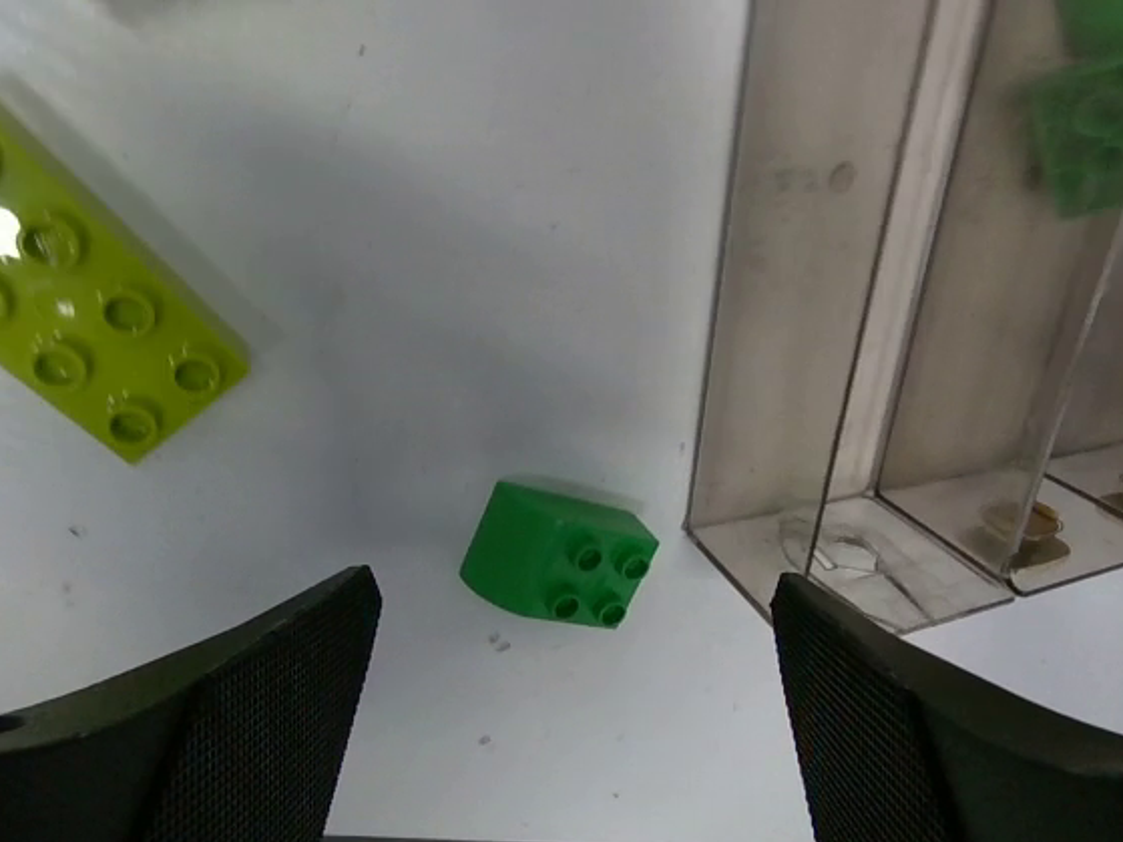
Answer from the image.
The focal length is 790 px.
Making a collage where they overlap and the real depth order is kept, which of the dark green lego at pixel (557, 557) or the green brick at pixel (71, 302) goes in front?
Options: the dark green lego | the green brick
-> the green brick
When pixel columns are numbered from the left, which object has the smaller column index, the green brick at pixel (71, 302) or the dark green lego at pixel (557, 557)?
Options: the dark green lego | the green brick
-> the green brick
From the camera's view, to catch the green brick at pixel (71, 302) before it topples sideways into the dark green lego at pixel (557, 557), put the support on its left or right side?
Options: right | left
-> right
